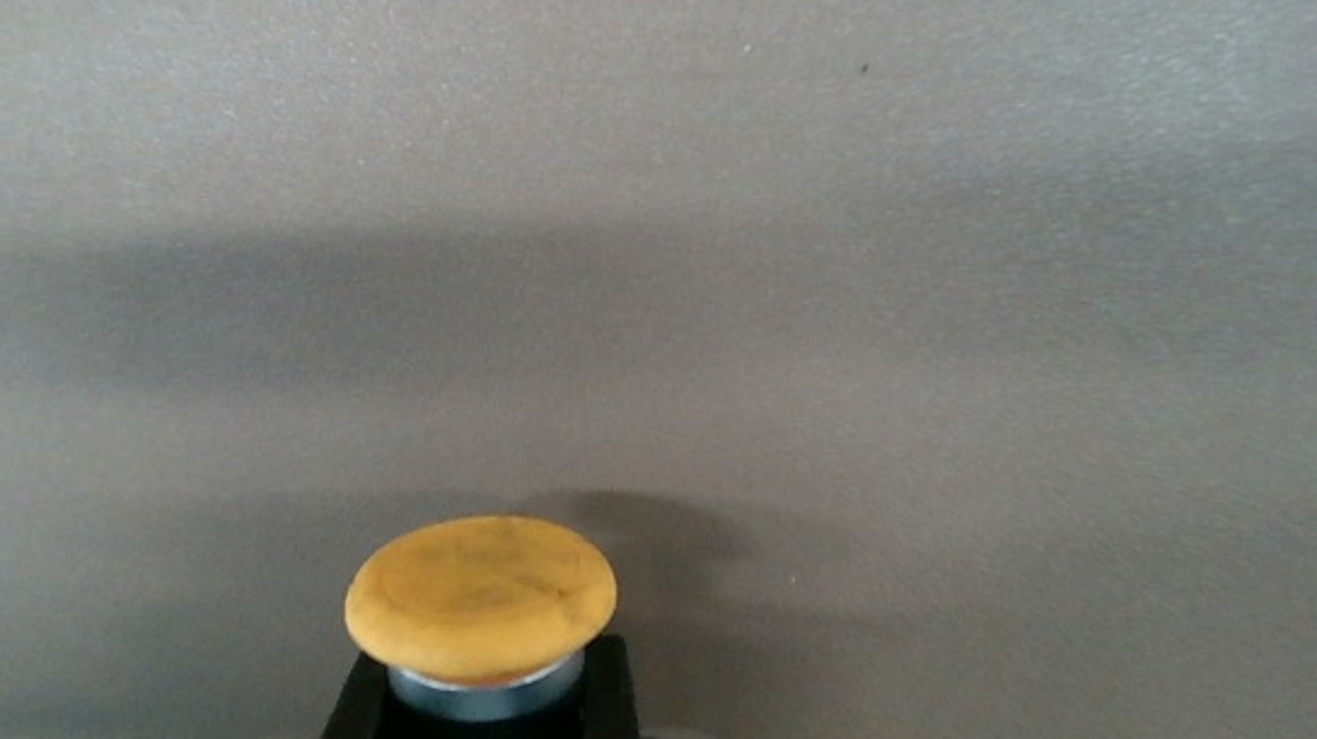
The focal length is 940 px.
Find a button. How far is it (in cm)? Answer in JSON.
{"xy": [482, 597], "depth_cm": 13.4}
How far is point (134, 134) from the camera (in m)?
0.173
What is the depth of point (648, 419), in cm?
16.2
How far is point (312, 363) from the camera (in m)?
0.174
